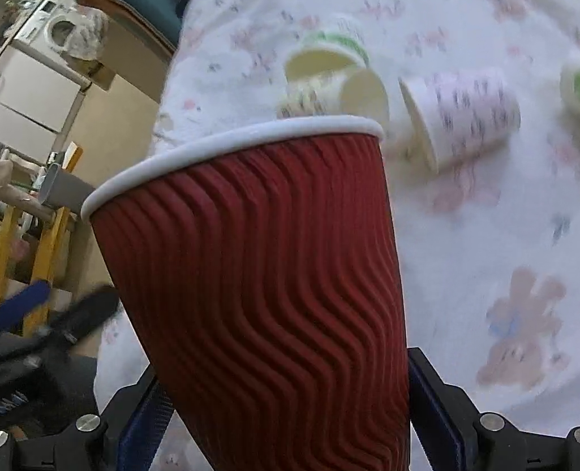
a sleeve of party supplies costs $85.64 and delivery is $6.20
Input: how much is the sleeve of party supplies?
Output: the sleeve of party supplies costs $85.64.
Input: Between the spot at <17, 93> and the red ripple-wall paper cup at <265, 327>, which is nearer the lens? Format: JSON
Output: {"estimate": "red ripple-wall paper cup at <265, 327>"}
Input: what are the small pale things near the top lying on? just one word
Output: cloth
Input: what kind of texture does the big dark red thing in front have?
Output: it's covered in wavy ridges running down its side.
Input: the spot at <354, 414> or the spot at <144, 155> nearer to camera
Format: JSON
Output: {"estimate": "spot at <354, 414>"}
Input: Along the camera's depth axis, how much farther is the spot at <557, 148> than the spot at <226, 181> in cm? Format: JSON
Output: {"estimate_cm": 13.4}
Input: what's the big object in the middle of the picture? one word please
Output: cup
